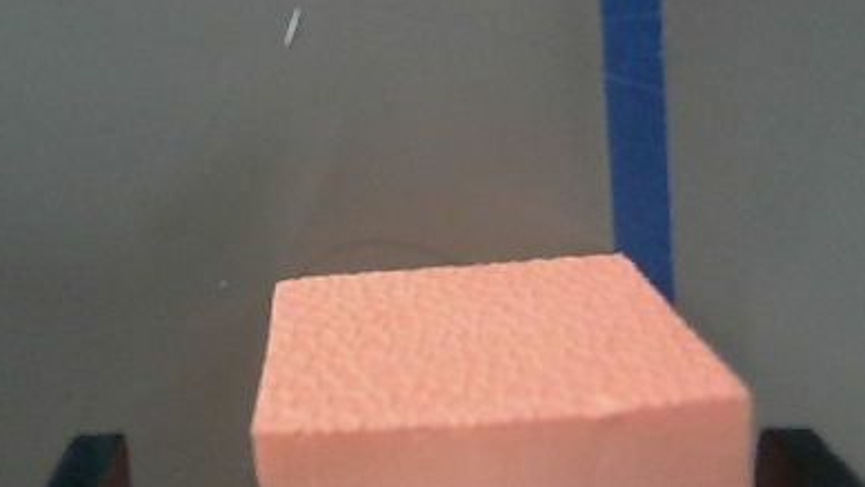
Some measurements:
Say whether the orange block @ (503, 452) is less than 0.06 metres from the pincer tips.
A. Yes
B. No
A
